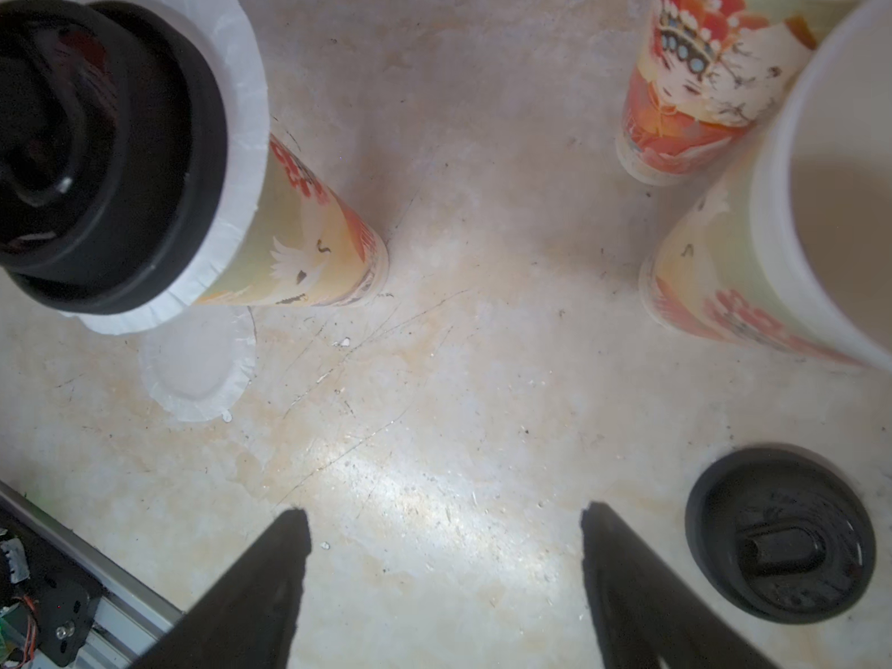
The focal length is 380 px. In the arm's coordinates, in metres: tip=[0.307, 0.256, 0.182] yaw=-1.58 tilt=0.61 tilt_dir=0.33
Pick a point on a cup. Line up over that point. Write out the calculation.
Cup: pixel (744, 279)
Where the gripper would land: (498, 431)
Gap right in the image ≈ 0.083 m
Gap up in the image ≈ 0.065 m
Image right, in the arm's axes = (cos(yaw), sin(yaw)) = (cos(-1.58), sin(-1.58)) = (-0.009, -1.000)
Image up, in the arm's axes = (-sin(yaw), cos(yaw)) = (1.000, -0.009)
Move = gap right × image right + gap up × image up = 0.083 × (-0.009, -1.000) + 0.065 × (1.000, -0.009) = (0.064, -0.084) m
Goal = tip + move = (0.307, 0.256) + (0.064, -0.084) = (0.371, 0.172) m
Length of the move = √(0.064² + (-0.084)²) = 0.106 m
Lined up before the move (within 0.02 m)? 0.106 ≥ 0.02, so no
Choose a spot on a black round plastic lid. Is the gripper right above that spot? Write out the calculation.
Black round plastic lid: pixel (778, 521)
Where the gripper would land: (498, 431)
Gap right in the image ≈ 0.153 m
Gap up in the image ≈ -0.037 m
Image right, in the arm's axes = (cos(yaw), sin(yaw)) = (cos(-1.58), sin(-1.58)) = (-0.009, -1.000)
Image up, in the arm's axes = (-sin(yaw), cos(yaw)) = (1.000, -0.009)
Move = gap right × image right + gap up × image up = 0.153 × (-0.009, -1.000) + (-0.037) × (1.000, -0.009) = (-0.038, -0.153) m
Goal = tip + move = (0.307, 0.256) + (-0.038, -0.153) = (0.269, 0.103) m
Length of the move = √((-0.038)² + (-0.153)²) = 0.158 m
Lined up (within 0.02 m)? 0.158 ≥ 0.02, so no
